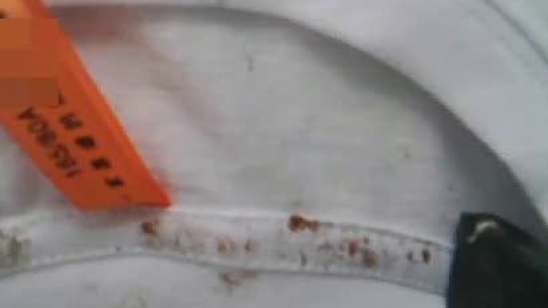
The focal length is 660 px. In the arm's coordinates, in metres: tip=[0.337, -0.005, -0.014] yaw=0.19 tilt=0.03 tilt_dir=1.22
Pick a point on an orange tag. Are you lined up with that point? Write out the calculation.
Orange tag: pixel (47, 95)
Where the gripper would land: (198, 246)
Offset right in the picture ~ -0.024 m
Offset up in the picture ~ 0.034 m
Picture right, in the arm's axes = (cos(yaw), sin(yaw)) = (cos(0.19), sin(0.19)) = (0.982, 0.189)
Picture up, in the arm's axes = (-sin(yaw), cos(yaw)) = (-0.189, 0.982)
Move = offset right * picture right + offset up * picture up = -0.024 * (0.982, 0.189) + 0.034 * (-0.189, 0.982) = (-0.030, 0.029) m
Goal = tip + move = (0.337, -0.005) + (-0.030, 0.029) = (0.307, 0.024) m
Length of the move = sqrt((-0.030)**2 + 0.029**2) = 0.042 m
Lined up (within 0.02 m)? 0.042 >= 0.02, so no
